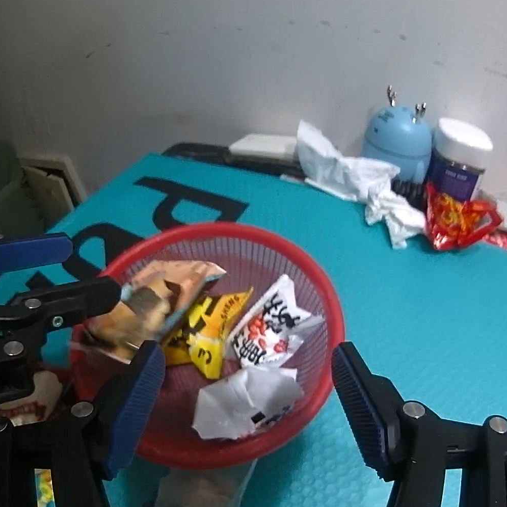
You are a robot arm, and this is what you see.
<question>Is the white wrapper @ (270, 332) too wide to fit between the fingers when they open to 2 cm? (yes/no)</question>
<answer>yes</answer>
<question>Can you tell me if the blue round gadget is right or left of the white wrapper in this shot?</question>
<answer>right</answer>
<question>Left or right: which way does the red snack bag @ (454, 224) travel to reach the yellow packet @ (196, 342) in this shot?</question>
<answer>left</answer>
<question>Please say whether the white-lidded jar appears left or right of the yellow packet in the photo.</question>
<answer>right</answer>
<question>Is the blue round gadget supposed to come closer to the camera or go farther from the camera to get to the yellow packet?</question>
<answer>closer</answer>
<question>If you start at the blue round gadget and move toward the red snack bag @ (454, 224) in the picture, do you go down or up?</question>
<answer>down</answer>
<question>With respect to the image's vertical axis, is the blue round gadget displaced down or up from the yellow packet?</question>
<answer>up</answer>
